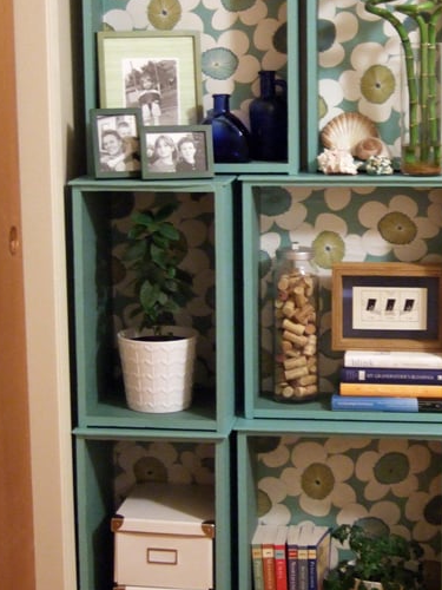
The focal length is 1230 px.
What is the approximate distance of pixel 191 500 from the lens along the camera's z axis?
117 inches

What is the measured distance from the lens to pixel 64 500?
2.77m

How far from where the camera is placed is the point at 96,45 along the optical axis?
112 inches

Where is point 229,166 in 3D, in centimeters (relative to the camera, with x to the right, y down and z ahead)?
(2, -29, 280)

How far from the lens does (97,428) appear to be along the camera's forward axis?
282 cm

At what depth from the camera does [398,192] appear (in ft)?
9.66

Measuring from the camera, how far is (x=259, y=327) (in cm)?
304

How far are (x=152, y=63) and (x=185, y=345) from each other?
0.66m

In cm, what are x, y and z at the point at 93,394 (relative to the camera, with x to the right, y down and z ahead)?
(-30, 23, 288)

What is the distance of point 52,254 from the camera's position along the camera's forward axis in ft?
8.77

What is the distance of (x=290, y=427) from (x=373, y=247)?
0.50 meters

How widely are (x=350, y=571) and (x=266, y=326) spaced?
62 cm

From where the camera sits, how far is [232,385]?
2.86 metres

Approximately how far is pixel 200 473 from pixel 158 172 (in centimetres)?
82

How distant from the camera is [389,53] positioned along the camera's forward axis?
9.46 ft

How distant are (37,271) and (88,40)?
1.86 ft

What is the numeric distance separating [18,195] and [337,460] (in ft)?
3.43

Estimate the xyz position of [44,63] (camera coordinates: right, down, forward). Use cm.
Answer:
(-38, -49, 261)
